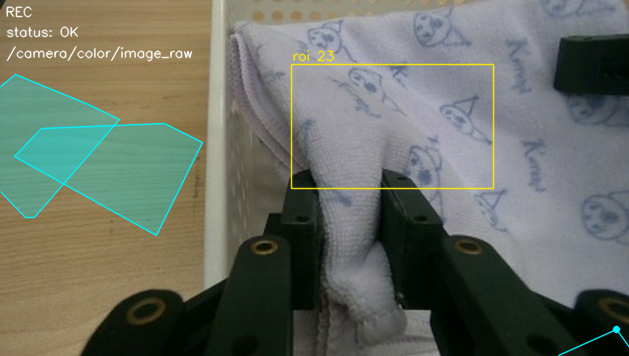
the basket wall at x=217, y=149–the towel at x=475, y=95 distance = 13 centimetres
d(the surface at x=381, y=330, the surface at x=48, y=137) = 22 centimetres
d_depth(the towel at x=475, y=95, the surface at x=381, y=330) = 8 centimetres
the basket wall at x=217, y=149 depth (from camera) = 10 centimetres
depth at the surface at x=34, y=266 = 15 centimetres
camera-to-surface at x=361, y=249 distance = 9 centimetres
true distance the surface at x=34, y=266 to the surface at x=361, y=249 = 16 centimetres
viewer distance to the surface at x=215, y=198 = 9 centimetres
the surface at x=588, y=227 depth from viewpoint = 15 centimetres
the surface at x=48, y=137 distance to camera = 19 centimetres
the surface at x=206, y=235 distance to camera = 9 centimetres
